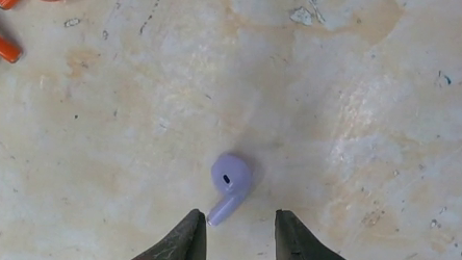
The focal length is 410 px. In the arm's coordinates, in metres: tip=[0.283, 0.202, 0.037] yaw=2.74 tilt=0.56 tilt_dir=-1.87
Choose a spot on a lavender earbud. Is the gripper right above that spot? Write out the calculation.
Lavender earbud: at (230, 173)
Spot straight below the gripper: (246, 195)
Gap right in the image ≈ -0.006 m
Gap up in the image ≈ 0.009 m
Image right, in the arm's axes = (cos(yaw), sin(yaw)) = (cos(2.74), sin(2.74)) = (-0.920, 0.391)
Image up, in the arm's axes = (-sin(yaw), cos(yaw)) = (-0.391, -0.920)
Move = gap right × image right + gap up × image up = -0.006 × (-0.920, 0.391) + 0.009 × (-0.391, -0.920) = (0.002, -0.011) m
Goal = tip + move = (0.283, 0.202) + (0.002, -0.011) = (0.285, 0.191) m
Length of the move = √(0.002² + (-0.011)²) = 0.011 m
Lined up (within 0.02 m)? 0.011 < 0.02, so yes
